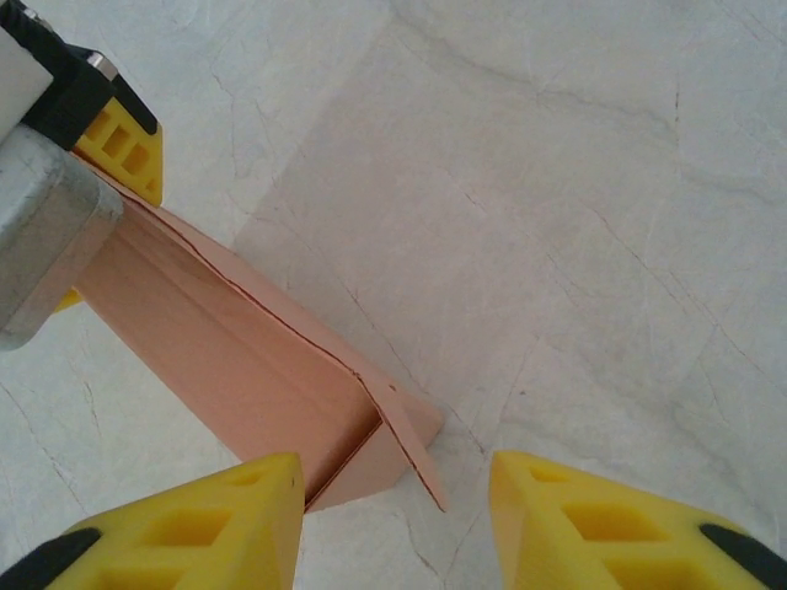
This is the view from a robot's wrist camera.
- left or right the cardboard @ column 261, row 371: left
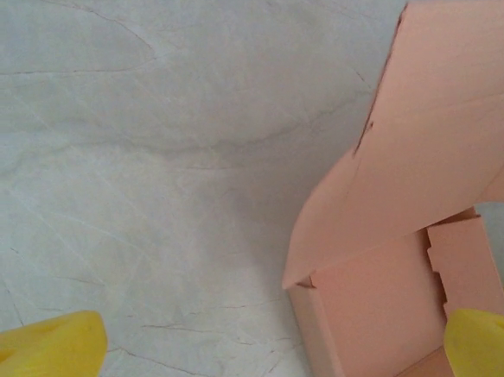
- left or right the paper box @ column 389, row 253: right
